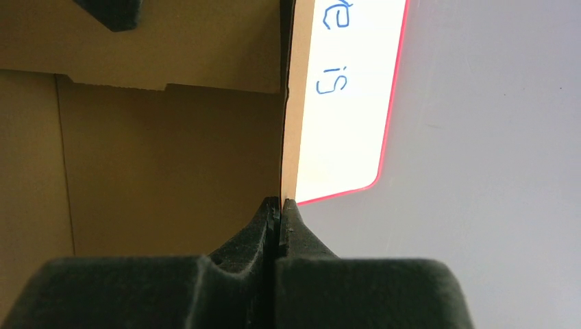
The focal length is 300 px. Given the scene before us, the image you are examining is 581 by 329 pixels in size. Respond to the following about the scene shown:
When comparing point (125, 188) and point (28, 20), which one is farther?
point (125, 188)

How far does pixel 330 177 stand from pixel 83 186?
336 millimetres

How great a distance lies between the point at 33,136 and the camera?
0.20 metres

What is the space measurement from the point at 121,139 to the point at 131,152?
0.037 feet

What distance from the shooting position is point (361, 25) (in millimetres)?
390

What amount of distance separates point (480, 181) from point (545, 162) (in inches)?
3.25

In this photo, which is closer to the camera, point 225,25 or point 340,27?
point 225,25

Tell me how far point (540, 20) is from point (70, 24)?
492mm

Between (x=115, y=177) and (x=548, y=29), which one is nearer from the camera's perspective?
(x=115, y=177)

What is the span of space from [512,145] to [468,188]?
3.46 inches

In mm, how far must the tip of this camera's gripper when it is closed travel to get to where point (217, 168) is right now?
65

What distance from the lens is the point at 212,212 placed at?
0.660ft

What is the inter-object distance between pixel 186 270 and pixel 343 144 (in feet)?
1.44

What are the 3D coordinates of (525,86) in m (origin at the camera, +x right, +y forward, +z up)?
(0.315, 0.397, 0.108)

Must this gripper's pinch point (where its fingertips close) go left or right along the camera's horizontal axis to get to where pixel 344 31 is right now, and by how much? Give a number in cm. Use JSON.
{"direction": "right", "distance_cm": 7.3}

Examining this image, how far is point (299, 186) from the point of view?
1.490 ft

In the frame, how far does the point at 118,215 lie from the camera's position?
213 mm

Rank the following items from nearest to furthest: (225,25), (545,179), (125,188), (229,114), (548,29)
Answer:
(225,25)
(229,114)
(125,188)
(548,29)
(545,179)

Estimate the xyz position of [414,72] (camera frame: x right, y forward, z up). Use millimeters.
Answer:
(188, 454, 143)

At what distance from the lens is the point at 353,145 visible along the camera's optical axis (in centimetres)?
46.8

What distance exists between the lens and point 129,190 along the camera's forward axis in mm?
208

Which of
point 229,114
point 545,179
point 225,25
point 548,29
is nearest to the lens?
point 225,25

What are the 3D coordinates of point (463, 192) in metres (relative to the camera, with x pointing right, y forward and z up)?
(0.277, 0.478, -0.042)

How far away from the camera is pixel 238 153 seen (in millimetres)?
189

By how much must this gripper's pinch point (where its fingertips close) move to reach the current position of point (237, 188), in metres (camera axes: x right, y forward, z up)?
(-0.030, 0.044, 0.005)

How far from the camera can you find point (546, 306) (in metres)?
0.48

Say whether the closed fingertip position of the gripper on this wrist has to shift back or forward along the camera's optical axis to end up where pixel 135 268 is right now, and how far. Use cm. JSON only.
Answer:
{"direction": "back", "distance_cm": 11.7}
